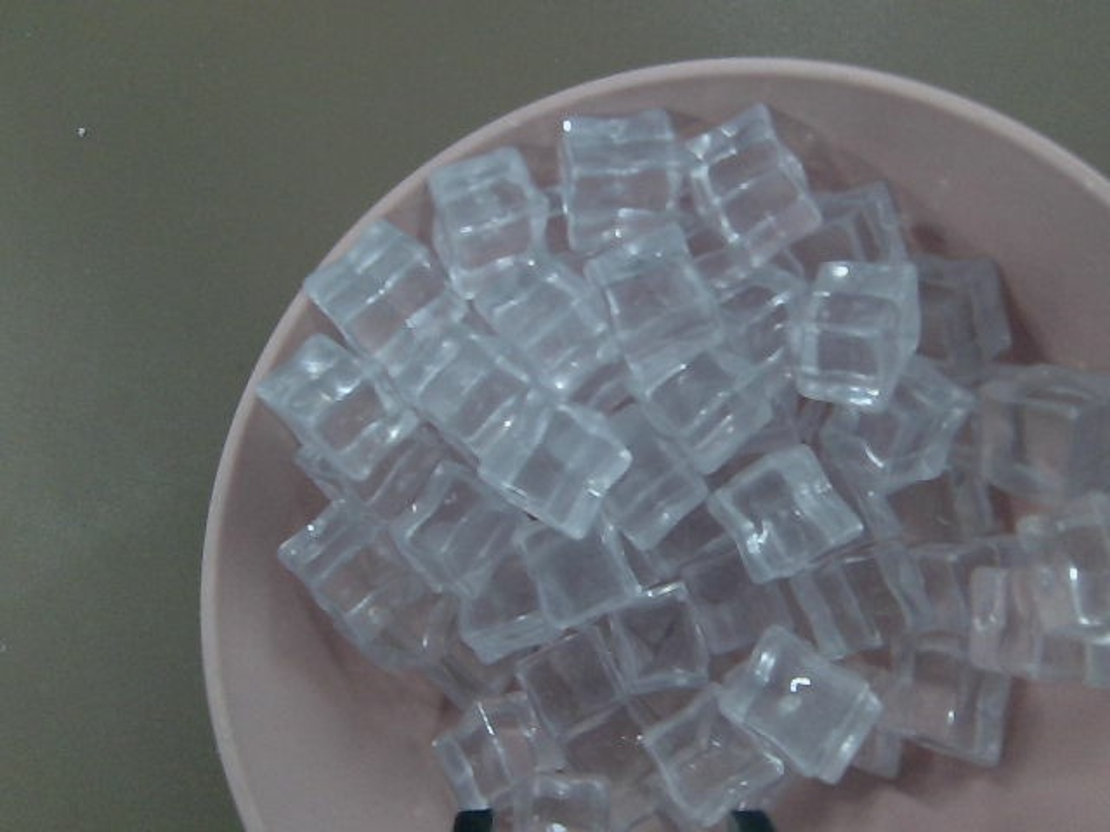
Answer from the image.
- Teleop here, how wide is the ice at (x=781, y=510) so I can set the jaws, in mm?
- about 25mm
